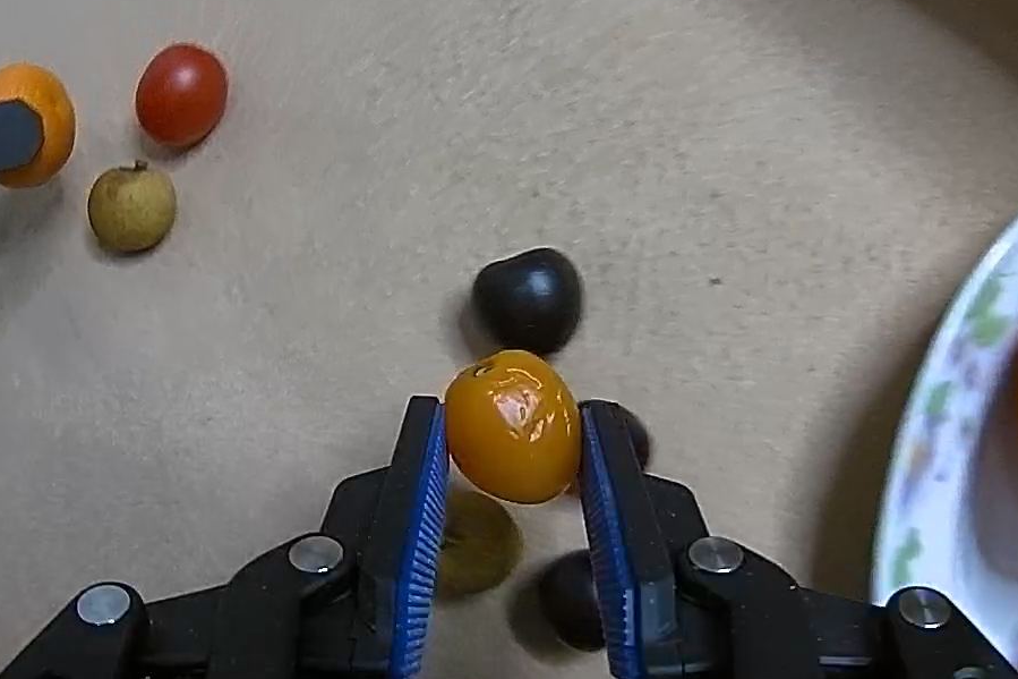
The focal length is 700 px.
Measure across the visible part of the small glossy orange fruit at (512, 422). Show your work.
Actual size ~ 2.8 cm
Endpoints: (506, 348), (519, 505)
Size in pixels = sqrt((519 - 506)**2 + (505 - 348)**2) = 158 px
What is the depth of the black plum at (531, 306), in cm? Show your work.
Actual size ~ 2.6 cm
Endpoints: (478, 324), (583, 289)
Size in pixels = sqrt((583 - 478)**2 + (324 - 289)**2) = 111 px
Distance = focal length * actual size / size in pixels = 700 * 2.6 / 111 = 16.4 cm
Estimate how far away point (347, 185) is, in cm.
19.6
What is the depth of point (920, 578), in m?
0.121
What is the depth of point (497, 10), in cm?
20.2
